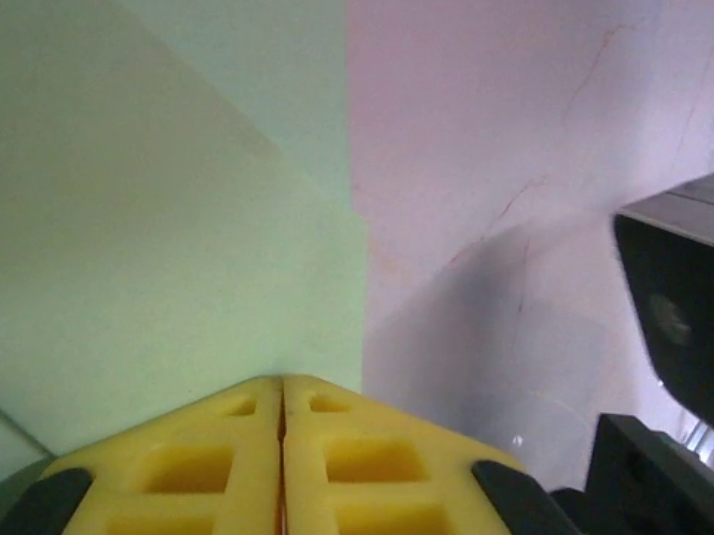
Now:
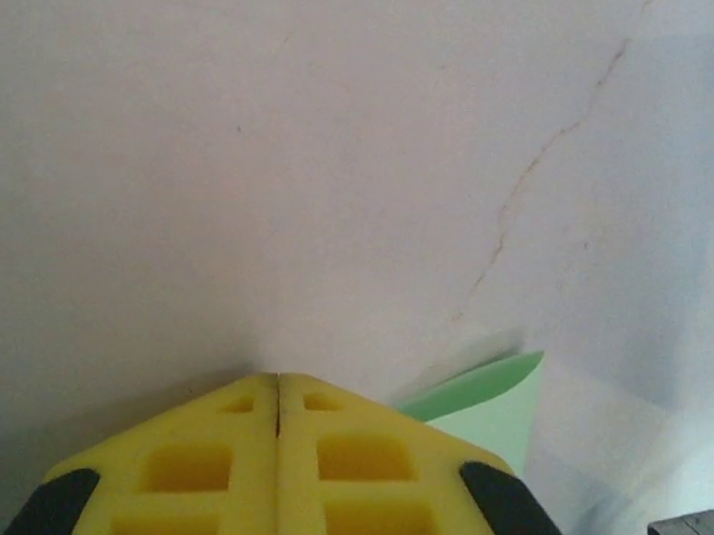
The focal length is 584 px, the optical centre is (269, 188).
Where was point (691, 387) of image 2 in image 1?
[650, 8]
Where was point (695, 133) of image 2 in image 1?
out of view
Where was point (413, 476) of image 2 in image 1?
on the gripper
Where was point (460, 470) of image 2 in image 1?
on the gripper
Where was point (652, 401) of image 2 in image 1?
out of view
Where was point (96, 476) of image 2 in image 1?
on the gripper
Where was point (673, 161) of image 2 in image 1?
out of view
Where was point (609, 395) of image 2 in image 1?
out of view
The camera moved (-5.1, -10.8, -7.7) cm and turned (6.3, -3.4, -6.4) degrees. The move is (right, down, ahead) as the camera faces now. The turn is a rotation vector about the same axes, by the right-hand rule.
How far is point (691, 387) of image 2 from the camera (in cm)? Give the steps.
Same point in image 1: (650, 8)
Lens distortion: small
Corrected for the turn = (650, 8) rotated by (-6.3, 3.4, 6.4) degrees = (706, 116)
Parallax in y = 116 - 387 = -271 px
Pixels from centre = 116 - 188 = -72 px
Depth = (focal length * move down - pixels from centre * move ahead) / parallax = (584 * (-10.8) - (-72) * (-7.7)) / (-271) = (-6307.2 - 554.4) / (-271) = -6861.6 / (-271) = 25.3 cm
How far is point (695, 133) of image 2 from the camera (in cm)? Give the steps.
Same point in image 1: out of view, so can't triangulate
Depth: about 19.1 cm
